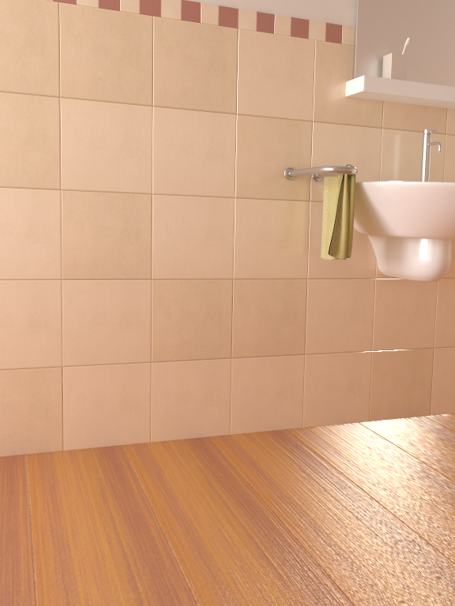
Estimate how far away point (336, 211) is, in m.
2.220
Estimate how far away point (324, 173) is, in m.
2.207
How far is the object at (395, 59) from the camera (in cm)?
238.4
